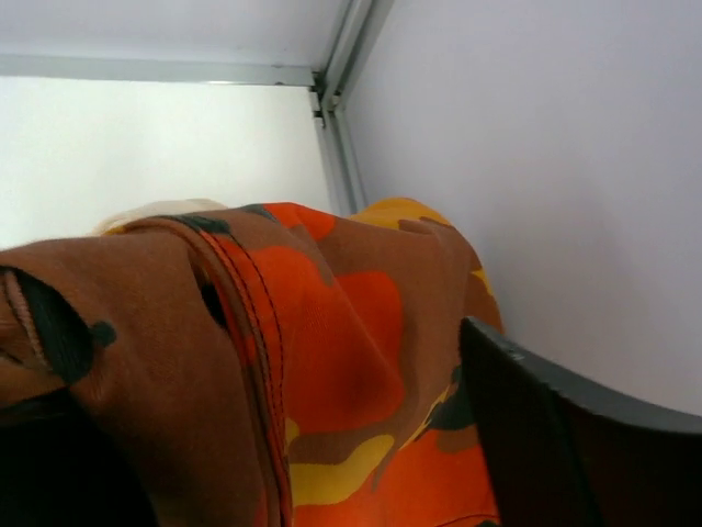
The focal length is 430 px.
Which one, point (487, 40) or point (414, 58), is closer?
point (487, 40)

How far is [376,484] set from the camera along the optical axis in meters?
0.19

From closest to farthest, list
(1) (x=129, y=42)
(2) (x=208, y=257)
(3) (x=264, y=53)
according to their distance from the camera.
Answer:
(2) (x=208, y=257), (1) (x=129, y=42), (3) (x=264, y=53)

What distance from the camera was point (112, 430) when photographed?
0.08 m

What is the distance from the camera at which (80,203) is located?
317 mm

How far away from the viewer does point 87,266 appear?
0.326 ft

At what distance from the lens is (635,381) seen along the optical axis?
0.19 m

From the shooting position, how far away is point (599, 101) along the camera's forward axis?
190 mm

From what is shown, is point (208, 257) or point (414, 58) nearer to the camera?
point (208, 257)

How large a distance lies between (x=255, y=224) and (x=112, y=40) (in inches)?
12.41

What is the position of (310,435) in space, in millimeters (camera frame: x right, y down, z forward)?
(-15, 62, 157)

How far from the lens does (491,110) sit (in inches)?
10.13

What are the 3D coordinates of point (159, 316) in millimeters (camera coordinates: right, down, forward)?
(-47, 12, 104)

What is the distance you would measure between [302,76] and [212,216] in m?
0.33

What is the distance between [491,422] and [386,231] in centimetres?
10.2

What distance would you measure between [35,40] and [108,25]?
0.189 ft

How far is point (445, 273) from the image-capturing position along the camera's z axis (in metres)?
0.20

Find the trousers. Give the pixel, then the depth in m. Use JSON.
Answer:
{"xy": [351, 363], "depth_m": 0.161}
